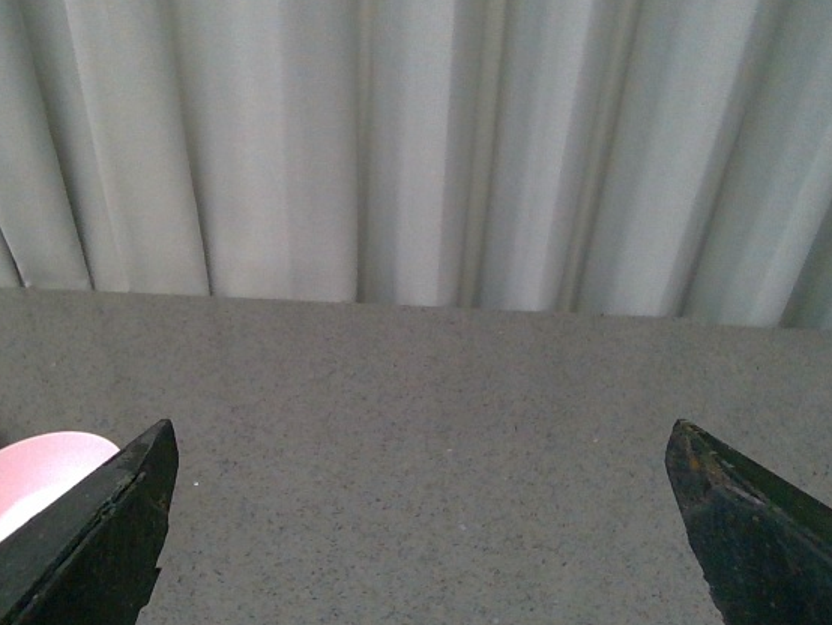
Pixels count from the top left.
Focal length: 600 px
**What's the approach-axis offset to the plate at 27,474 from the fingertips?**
23.3 cm

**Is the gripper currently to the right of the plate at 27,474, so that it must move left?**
yes

